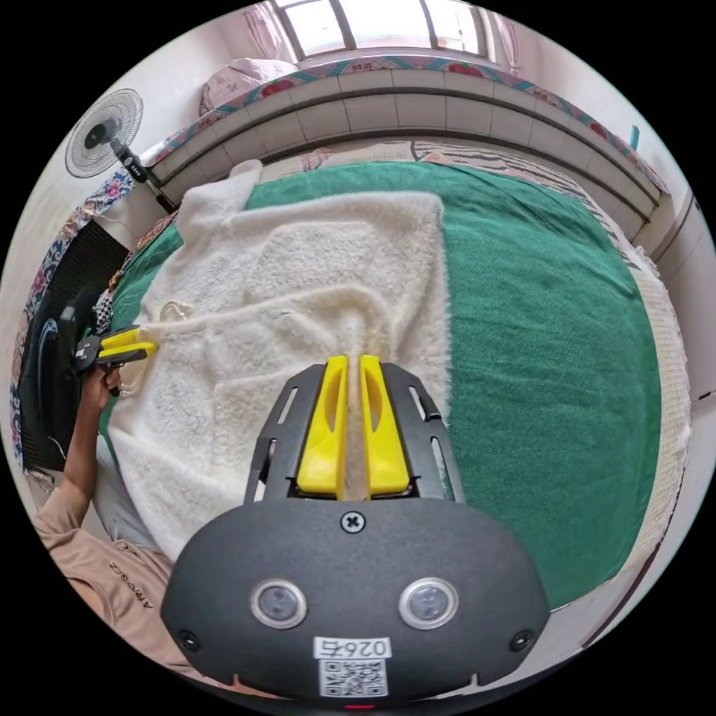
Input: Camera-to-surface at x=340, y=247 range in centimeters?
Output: 25.8 centimetres
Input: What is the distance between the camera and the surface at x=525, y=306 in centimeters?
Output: 21.5 centimetres
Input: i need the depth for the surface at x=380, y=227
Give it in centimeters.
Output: 26.2 centimetres
